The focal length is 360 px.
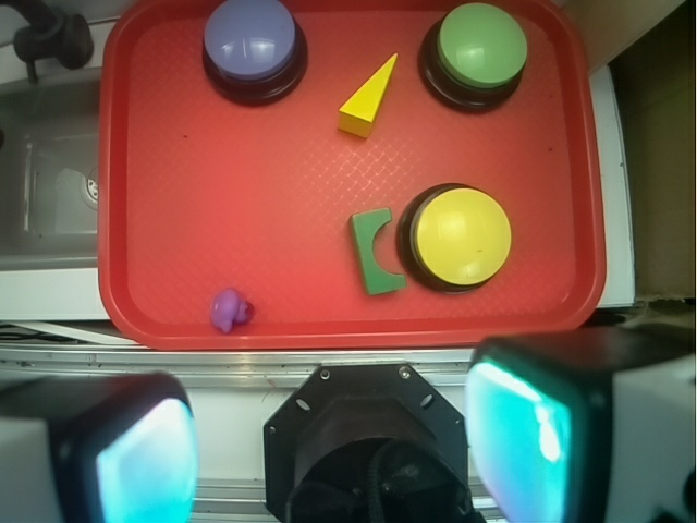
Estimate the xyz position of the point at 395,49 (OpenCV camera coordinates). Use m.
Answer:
(0.055, -0.186, 0.299)

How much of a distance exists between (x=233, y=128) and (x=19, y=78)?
0.722ft

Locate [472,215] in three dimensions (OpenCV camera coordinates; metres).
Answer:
(0.103, -0.038, 0.261)

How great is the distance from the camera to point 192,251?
0.291 m

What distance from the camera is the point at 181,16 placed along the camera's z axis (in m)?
0.298

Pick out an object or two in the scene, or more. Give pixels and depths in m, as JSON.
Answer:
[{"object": "purple button", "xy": [253, 45], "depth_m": 0.265}]

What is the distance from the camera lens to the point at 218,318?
26.9 centimetres

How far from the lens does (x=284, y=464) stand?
0.253 meters

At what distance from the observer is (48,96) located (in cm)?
30.0

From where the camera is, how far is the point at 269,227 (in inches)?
11.49

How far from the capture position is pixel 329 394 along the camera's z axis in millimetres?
263

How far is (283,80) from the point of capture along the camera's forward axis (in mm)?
283

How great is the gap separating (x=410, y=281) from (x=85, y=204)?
0.281 meters

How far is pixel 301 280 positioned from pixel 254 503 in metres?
0.183

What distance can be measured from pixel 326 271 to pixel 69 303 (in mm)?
219
